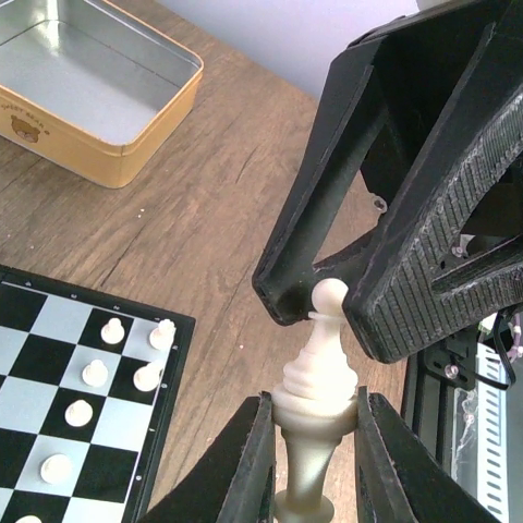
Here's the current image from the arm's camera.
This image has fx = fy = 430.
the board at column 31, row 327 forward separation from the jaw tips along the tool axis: 18.1 centimeters
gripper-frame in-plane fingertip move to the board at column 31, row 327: Left: 20.1 centimeters and down: 9.5 centimeters
